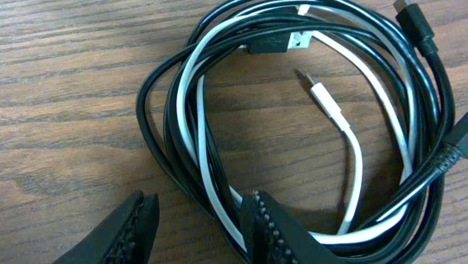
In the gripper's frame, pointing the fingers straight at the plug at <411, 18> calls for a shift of 10.0cm right and 5.3cm up.
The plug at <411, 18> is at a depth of 13.1cm.
